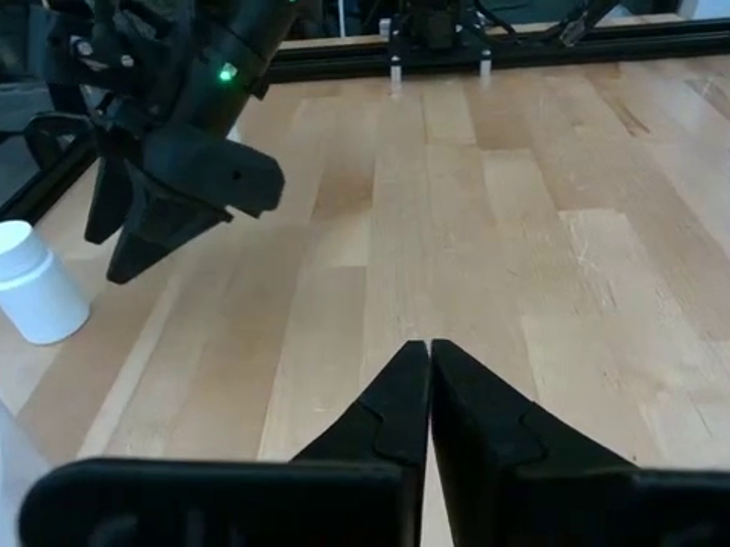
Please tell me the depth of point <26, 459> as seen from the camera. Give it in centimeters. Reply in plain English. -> Point <26, 459> appears at a camera distance of 23.8 cm.
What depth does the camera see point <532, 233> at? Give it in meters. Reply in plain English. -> Relative to the camera, point <532, 233> sits at a depth of 0.351 m.
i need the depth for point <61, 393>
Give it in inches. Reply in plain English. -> The z-distance from the camera to point <61, 393> is 10.8 in.
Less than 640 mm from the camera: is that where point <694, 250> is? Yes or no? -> yes
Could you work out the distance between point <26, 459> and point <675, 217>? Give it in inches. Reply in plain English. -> As the crow flies, point <26, 459> to point <675, 217> is 16.8 in.
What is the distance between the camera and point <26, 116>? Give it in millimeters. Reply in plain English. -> Looking through the camera, point <26, 116> is about 2770 mm away.
